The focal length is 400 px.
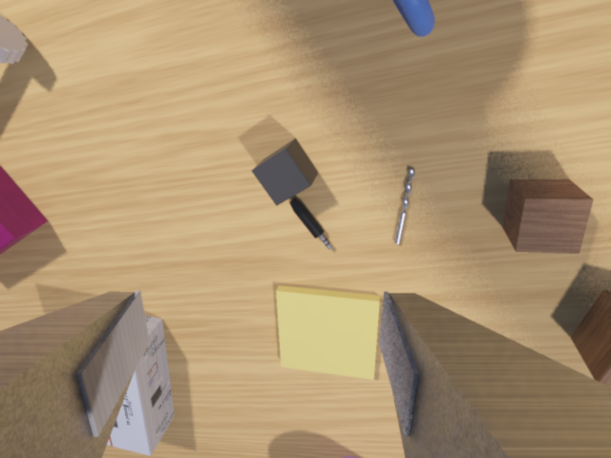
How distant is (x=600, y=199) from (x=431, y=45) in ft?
0.463

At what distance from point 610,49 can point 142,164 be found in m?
0.301

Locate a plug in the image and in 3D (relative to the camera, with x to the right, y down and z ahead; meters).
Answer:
(308, 220), at (0.002, -0.006, 0.281)

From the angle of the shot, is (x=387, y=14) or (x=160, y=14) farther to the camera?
(x=160, y=14)

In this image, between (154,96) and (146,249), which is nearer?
(154,96)

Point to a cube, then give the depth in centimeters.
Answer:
[285,172], 24.7 centimeters

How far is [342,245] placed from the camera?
29.4 cm

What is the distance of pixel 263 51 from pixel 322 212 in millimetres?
113

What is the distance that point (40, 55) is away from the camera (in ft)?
0.907

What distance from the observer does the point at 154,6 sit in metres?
0.247

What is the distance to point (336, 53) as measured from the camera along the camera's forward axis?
0.238m

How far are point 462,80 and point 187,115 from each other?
179 millimetres

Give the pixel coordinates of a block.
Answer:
[546, 216]

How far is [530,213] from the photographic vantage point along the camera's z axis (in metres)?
0.222

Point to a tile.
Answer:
(327, 331)

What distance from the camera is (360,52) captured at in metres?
0.235

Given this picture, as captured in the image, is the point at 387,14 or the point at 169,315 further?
the point at 169,315

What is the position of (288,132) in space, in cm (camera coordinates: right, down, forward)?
(-1.1, -6.5, 26.4)

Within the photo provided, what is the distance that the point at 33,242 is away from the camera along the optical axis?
1.168 feet

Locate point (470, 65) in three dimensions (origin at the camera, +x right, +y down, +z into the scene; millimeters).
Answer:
(94, -94, 226)

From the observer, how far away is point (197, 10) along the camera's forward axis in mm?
243
